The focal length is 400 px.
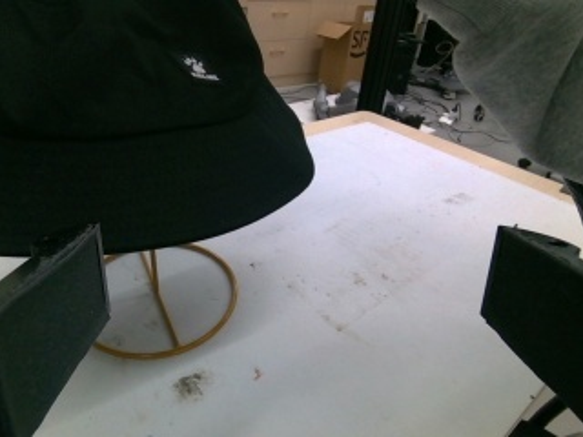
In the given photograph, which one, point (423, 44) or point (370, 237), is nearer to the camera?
point (370, 237)

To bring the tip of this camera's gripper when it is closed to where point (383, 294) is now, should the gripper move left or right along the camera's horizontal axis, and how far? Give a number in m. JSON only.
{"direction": "right", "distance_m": 0.096}

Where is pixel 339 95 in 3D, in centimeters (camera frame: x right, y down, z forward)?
(34.8, -90.7, 295.7)

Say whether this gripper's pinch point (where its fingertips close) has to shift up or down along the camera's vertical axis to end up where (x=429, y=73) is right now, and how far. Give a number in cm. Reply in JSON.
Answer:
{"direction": "up", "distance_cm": 132.5}

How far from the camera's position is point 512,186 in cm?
67.7

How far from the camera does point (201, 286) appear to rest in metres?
0.402

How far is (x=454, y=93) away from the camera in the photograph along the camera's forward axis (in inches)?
141.46

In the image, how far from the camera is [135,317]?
14.15 inches

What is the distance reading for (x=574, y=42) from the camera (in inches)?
9.83

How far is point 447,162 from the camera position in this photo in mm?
732

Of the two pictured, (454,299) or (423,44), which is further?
(423,44)

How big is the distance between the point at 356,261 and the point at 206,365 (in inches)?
8.44

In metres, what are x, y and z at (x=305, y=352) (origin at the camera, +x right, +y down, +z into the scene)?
(0.011, 0.118, 0.352)

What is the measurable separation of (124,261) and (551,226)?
1.861ft

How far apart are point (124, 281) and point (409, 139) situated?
62.2 centimetres

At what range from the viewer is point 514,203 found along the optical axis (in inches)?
24.77

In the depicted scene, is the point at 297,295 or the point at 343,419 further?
the point at 297,295

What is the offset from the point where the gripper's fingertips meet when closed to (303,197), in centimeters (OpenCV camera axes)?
(1.7, -3.8, 46.3)

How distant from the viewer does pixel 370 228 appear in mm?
526

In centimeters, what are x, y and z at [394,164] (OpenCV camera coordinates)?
(17.5, -9.3, 70.0)

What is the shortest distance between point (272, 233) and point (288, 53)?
3.184m

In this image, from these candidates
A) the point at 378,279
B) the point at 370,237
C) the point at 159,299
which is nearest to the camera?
the point at 159,299

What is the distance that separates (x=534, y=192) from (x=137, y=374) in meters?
0.647

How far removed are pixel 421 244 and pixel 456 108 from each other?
319.1 cm

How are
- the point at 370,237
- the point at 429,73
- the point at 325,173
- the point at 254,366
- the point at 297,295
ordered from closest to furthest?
the point at 254,366 < the point at 297,295 < the point at 370,237 < the point at 325,173 < the point at 429,73

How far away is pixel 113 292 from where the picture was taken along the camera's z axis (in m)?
0.381

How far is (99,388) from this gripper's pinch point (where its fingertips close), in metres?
0.269
